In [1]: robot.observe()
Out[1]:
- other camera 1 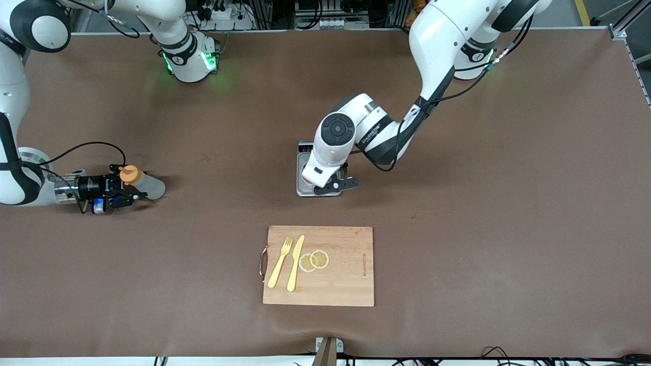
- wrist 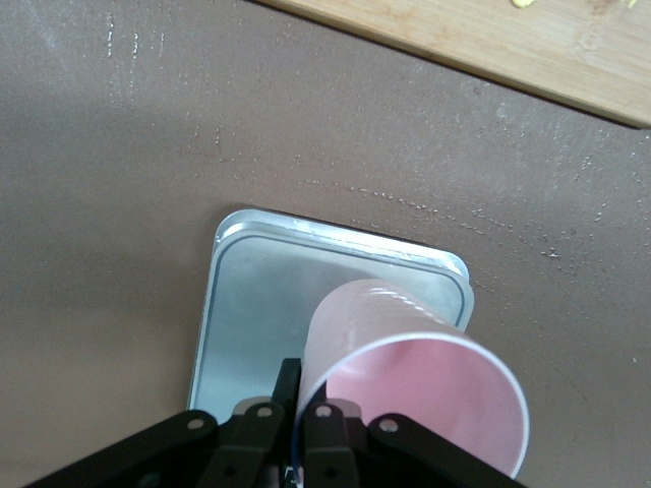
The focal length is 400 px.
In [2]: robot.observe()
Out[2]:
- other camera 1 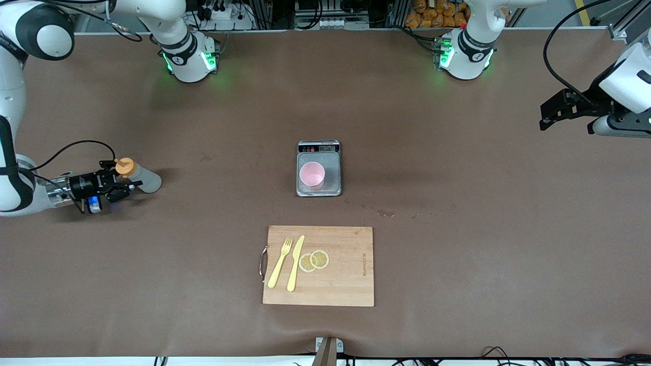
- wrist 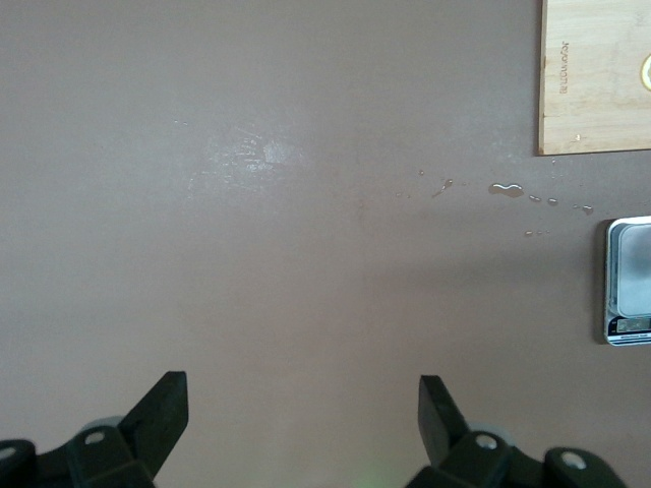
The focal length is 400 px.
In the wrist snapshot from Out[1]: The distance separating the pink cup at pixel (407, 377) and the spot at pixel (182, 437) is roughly 125 mm.
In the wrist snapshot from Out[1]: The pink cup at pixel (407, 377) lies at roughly 199 mm from the camera.
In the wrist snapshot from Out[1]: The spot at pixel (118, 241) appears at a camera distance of 228 mm.
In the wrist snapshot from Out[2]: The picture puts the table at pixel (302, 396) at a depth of 657 mm.
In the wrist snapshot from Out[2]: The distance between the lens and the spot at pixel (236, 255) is 617 mm.
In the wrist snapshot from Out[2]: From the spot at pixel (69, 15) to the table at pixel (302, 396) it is 670 mm.
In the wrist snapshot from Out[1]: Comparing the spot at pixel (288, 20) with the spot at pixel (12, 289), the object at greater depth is the spot at pixel (12, 289).
